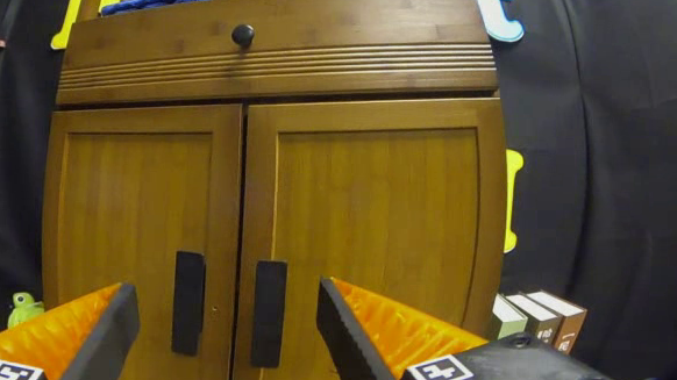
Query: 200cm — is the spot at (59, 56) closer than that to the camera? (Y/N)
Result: Y
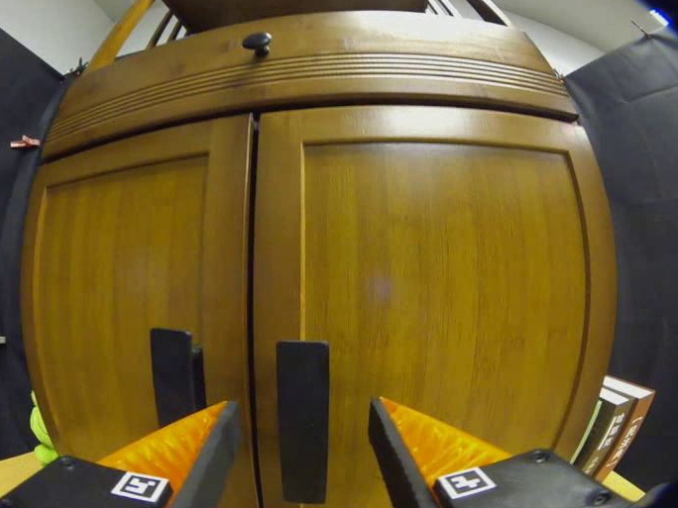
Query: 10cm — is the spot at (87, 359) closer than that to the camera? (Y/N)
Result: N
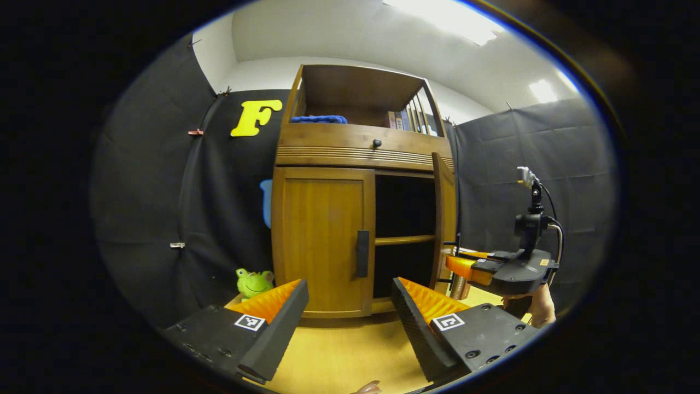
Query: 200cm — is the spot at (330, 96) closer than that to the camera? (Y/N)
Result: Y
